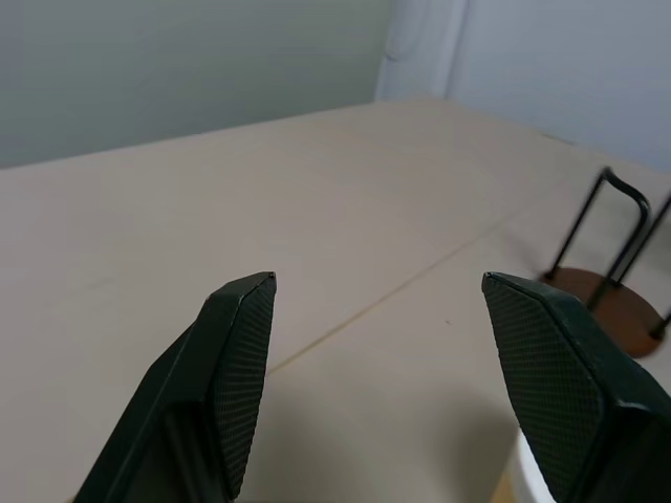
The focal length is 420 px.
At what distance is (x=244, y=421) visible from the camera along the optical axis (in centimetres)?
7.5

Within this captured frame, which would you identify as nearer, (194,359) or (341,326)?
(194,359)

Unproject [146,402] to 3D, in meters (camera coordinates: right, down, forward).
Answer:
(-0.028, 0.022, 0.060)

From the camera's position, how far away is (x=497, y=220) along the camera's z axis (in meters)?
0.45

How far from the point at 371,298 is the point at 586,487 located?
0.27 meters

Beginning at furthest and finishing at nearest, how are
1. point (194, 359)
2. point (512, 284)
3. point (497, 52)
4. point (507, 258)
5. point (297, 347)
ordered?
point (497, 52)
point (507, 258)
point (297, 347)
point (512, 284)
point (194, 359)

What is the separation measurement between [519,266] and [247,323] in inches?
14.01

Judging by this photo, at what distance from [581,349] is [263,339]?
6.1 centimetres

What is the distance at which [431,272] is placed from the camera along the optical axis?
363mm

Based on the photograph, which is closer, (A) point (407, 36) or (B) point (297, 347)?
(B) point (297, 347)

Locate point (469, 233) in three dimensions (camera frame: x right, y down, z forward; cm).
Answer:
(13.6, -2.2, 42.1)

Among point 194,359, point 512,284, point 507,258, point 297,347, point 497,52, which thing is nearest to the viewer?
point 194,359

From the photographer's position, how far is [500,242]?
1.350 ft

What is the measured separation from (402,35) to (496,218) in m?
0.68

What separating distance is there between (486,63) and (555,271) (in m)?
0.69

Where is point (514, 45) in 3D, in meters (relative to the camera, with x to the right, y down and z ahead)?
(0.368, -0.434, 0.842)

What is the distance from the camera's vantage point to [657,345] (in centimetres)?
30.9

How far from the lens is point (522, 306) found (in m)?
0.08

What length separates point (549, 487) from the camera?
0.07m

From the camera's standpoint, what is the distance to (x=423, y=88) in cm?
95.4

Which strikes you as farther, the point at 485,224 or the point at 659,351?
the point at 485,224

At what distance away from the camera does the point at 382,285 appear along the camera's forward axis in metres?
0.34
